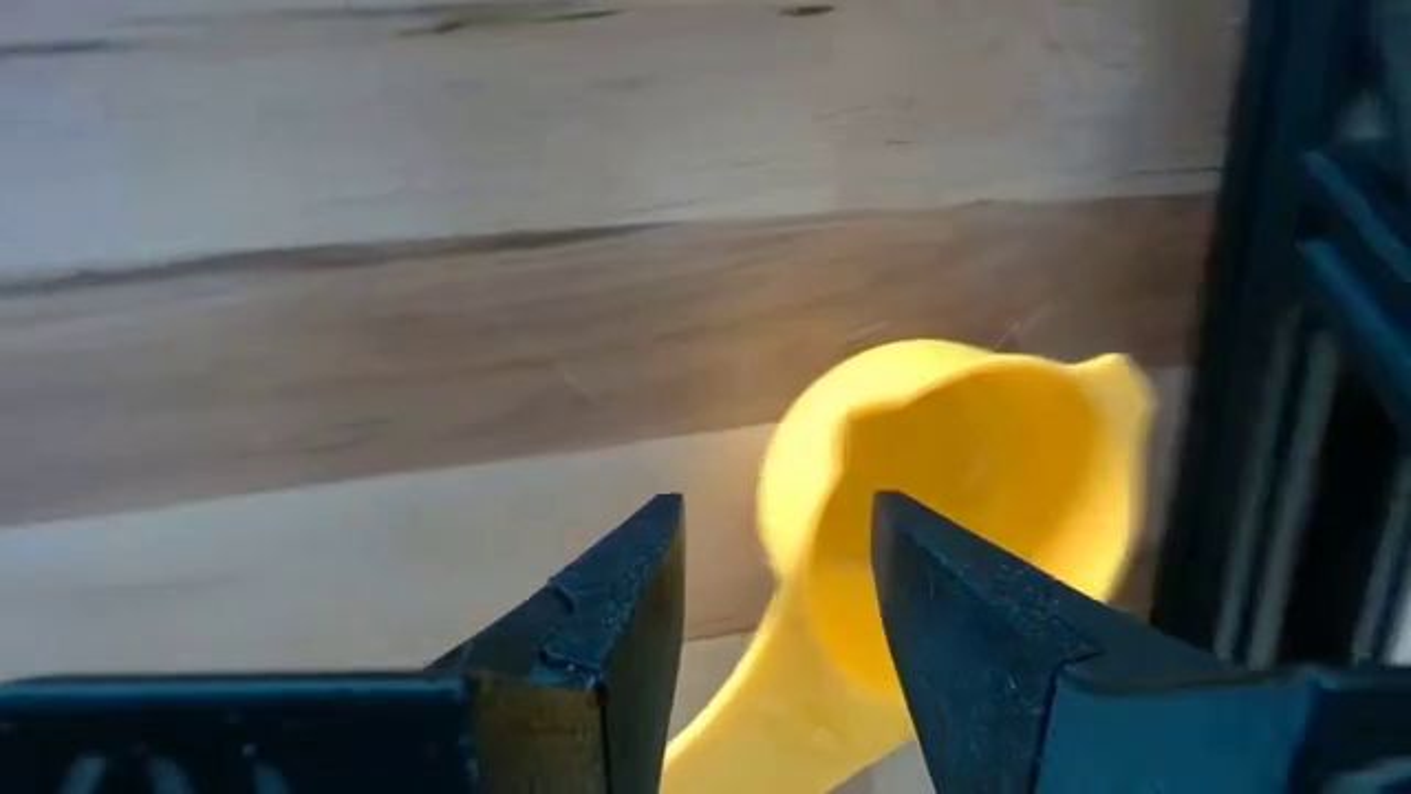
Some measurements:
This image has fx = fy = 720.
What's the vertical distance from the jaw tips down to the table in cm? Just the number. 5.2
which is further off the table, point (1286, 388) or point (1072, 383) point (1072, 383)
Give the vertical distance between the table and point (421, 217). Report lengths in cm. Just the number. 0.0
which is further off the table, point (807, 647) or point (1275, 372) point (807, 647)
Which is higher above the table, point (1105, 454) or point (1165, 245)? point (1105, 454)
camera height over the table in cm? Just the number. 14.4
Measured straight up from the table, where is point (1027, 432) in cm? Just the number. 3.0
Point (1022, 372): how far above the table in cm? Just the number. 3.7
